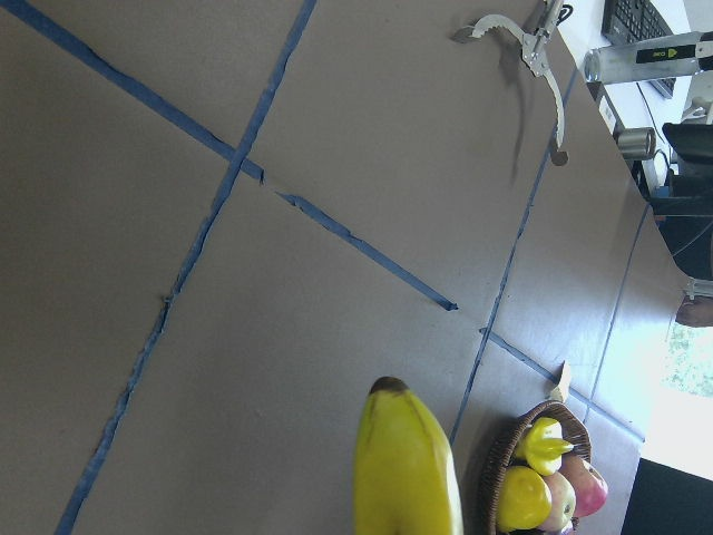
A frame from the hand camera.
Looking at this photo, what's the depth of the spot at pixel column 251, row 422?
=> The depth is 40.3 centimetres.
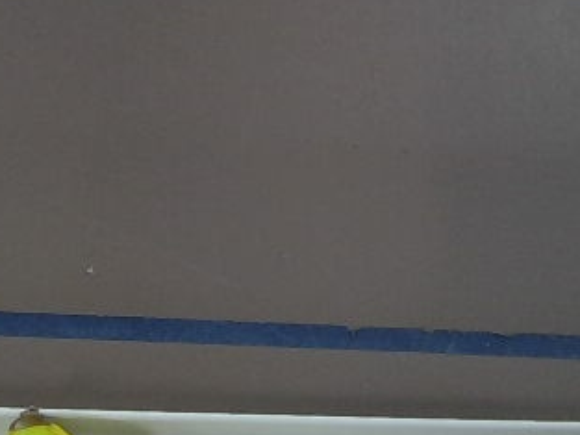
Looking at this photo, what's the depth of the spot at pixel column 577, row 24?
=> The depth is 40.9 centimetres.
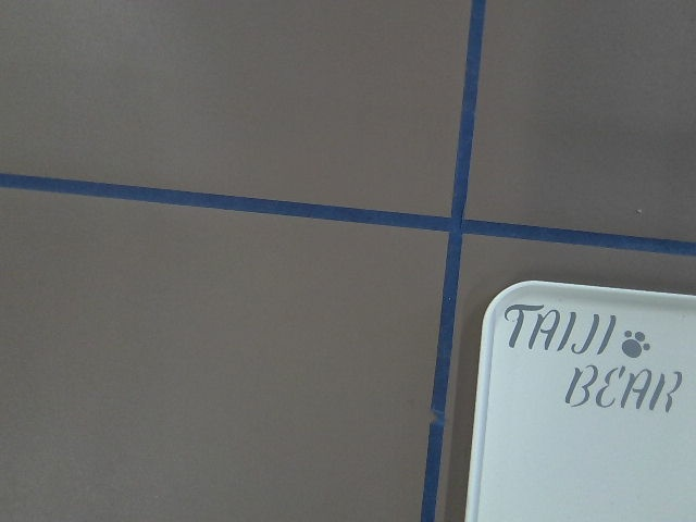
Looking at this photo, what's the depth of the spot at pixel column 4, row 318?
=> The depth is 35.8 centimetres.
